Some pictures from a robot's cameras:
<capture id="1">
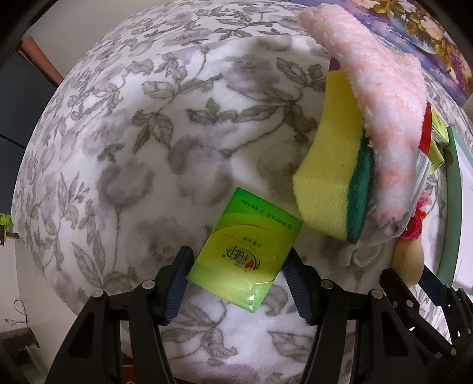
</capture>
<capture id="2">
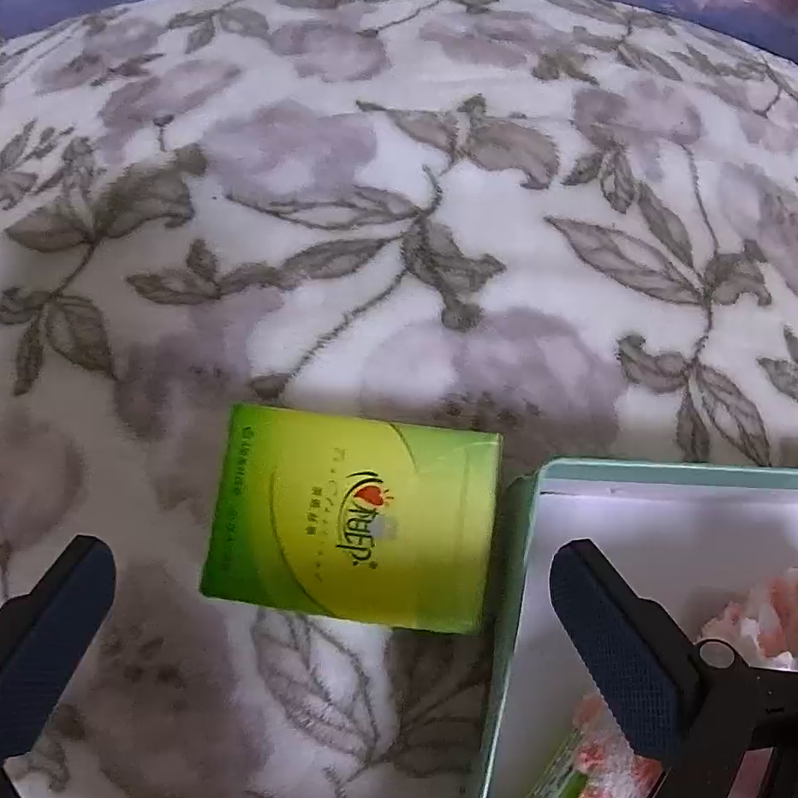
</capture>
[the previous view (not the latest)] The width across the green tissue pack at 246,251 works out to 44 mm.
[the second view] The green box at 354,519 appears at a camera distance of 111 mm.
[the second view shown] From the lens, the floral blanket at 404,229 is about 163 mm away.
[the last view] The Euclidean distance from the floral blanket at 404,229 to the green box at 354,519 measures 97 mm.
